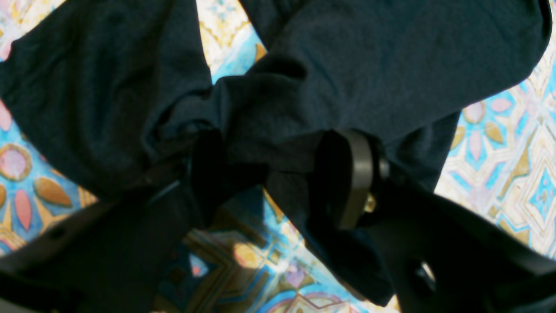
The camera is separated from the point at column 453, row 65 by 0.126 meters.
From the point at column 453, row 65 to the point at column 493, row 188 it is 0.083 meters.
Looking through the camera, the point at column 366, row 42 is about 0.113 meters away.
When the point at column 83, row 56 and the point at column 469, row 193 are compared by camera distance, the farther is the point at column 469, row 193.
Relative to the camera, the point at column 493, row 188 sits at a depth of 0.148 meters.
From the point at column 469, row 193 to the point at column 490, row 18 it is 0.100 meters.
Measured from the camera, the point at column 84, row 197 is 0.105 meters away.
